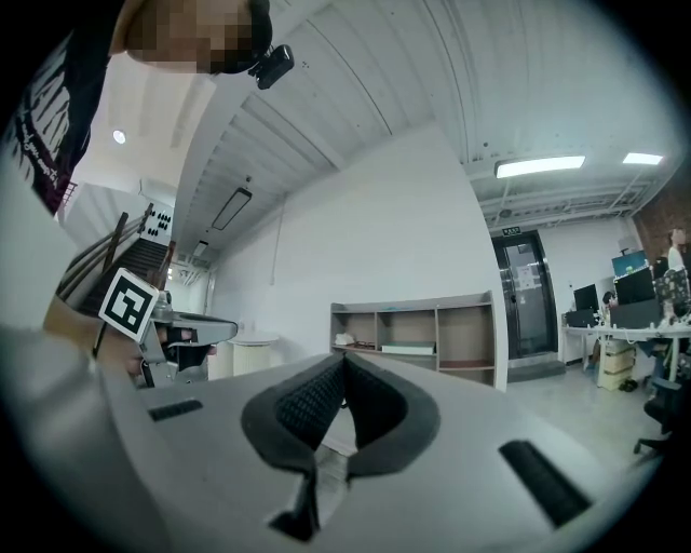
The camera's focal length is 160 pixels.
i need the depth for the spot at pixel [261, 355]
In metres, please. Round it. Somewhere near 1.06m.
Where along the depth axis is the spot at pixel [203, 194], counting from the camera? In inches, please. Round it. 71in or so.
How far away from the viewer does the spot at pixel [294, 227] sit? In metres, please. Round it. Somewhere near 1.72m.
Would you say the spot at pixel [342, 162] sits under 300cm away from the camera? Yes.
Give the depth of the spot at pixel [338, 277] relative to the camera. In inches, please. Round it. The spot at pixel [338, 277] sits about 48in away.
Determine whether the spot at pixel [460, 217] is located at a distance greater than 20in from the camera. Yes.
